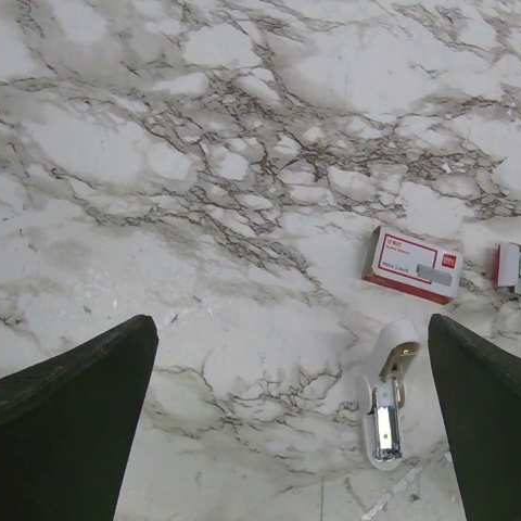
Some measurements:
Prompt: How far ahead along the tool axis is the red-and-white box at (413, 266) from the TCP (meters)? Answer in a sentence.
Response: I'd say 0.137m.

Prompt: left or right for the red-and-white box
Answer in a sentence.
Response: Pretty sure it's right.

